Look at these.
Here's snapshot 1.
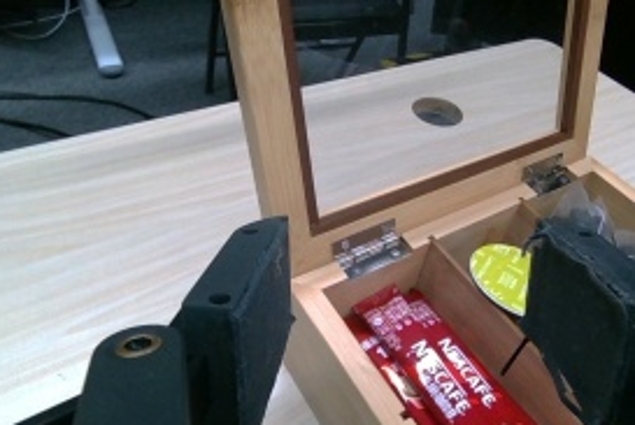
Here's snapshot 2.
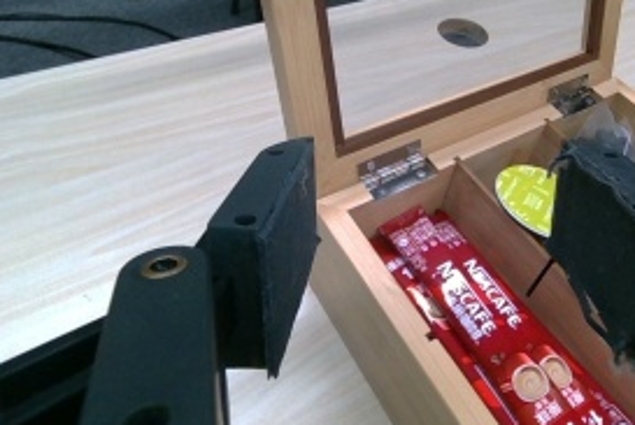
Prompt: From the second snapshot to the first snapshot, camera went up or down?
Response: up

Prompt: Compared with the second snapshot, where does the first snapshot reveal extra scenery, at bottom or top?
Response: top

